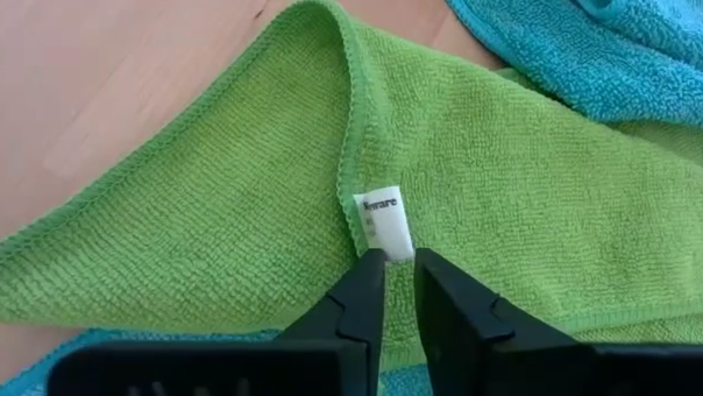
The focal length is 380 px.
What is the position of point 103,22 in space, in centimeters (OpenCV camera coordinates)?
(-8.7, -6.1, 13.4)

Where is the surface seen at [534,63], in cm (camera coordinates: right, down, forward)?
(7.9, -5.8, 16.0)

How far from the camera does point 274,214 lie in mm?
119

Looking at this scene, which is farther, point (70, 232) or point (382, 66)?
point (382, 66)

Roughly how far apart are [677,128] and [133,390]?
216mm

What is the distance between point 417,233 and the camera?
125mm

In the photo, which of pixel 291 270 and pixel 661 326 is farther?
pixel 661 326

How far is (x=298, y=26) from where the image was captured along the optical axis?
5.52 inches

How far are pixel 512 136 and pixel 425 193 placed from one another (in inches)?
1.75

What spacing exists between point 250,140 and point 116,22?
2.51 inches

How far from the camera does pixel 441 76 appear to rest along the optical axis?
0.141 m

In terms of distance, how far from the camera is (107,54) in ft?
0.431

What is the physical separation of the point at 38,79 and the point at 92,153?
30mm

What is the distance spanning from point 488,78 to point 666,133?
0.091 meters

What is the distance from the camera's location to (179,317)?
0.106m

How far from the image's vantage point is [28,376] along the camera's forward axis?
102mm

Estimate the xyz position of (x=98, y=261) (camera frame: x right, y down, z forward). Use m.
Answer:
(-0.072, 0.018, 0.108)

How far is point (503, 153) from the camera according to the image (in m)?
0.140

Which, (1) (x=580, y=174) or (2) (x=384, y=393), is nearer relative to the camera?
(2) (x=384, y=393)

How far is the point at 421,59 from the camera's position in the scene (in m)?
0.140
